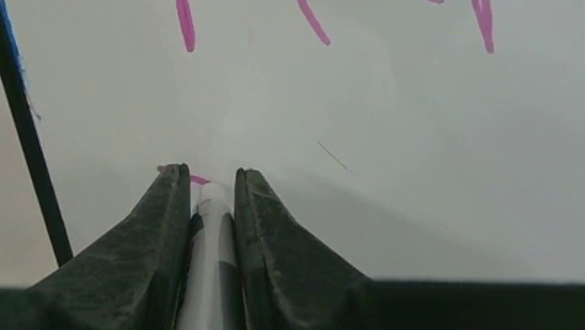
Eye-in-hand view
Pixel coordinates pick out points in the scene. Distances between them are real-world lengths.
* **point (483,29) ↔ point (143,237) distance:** 0.11m
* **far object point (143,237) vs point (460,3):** point (460,3)
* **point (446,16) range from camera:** 0.17m
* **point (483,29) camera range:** 0.17m
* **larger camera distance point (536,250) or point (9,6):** point (536,250)
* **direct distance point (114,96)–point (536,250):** 0.13m
